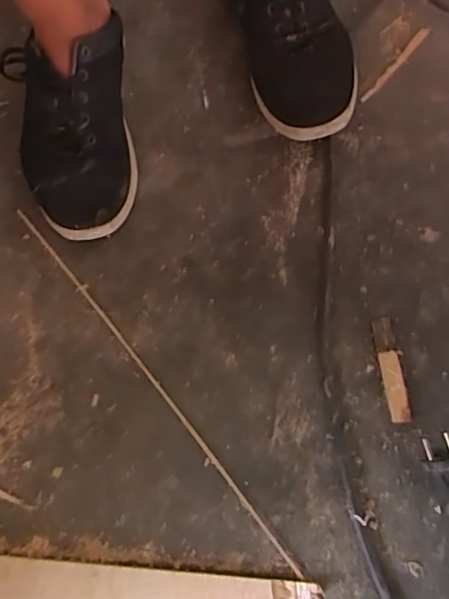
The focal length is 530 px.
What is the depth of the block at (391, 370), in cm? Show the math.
Edges: (380, 317), (402, 423)
Real size ≈ 9.7 cm
Size in the image = √((402 − 380)² + (423 − 317)²) = 108 px
Depth = focal length × real size ÷ size in the image = 530 × 9.7 ÷ 108 = 47.6 cm
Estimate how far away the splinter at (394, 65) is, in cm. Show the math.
Edges: (428, 27), (363, 102)
Real size ≈ 10.6 cm
Size in the image = √((428 − 363)² + (102 − 27)²) = 99 px
Depth = focal length × real size ÷ size in the image = 530 × 10.6 ÷ 99 = 56.7 cm
